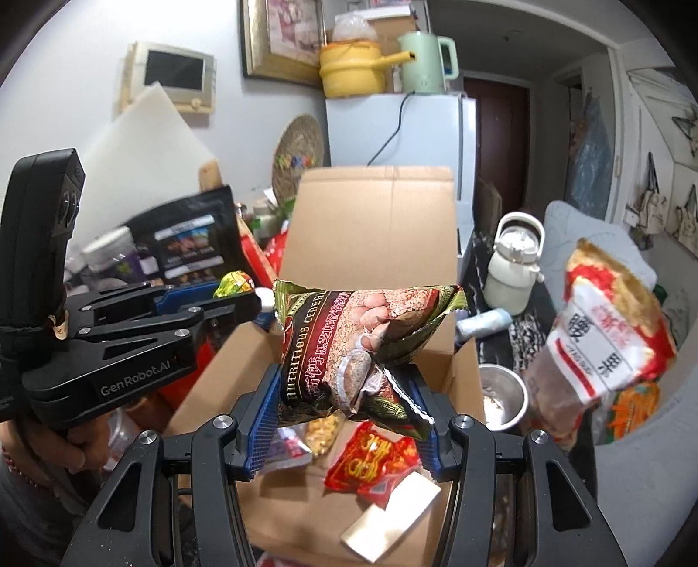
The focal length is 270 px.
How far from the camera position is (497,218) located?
793 mm

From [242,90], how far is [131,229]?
50.8 centimetres

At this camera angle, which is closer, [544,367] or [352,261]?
[544,367]

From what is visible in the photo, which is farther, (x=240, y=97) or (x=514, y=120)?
(x=514, y=120)

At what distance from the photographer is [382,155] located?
31.83 inches

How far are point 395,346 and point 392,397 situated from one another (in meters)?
0.020

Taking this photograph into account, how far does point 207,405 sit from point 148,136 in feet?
1.464

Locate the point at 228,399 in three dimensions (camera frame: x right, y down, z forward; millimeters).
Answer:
(-125, 110, 257)

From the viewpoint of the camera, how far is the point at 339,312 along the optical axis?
0.324 feet

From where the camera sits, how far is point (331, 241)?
13.61 inches

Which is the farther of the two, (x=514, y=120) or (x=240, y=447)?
(x=514, y=120)

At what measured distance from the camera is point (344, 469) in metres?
0.241

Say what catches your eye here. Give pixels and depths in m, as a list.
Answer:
- dark marbled tabletop (526, 332): 0.419 m
- steel cup (502, 393): 0.299 m
- open brown cardboard box (463, 375): 0.247 m

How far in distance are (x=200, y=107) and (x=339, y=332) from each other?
589mm

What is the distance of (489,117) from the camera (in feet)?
8.164

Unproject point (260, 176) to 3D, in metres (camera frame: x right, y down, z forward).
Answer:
(-0.235, -0.342, 0.681)

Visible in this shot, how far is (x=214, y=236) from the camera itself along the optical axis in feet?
1.004

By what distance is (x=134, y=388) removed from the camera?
7.6cm
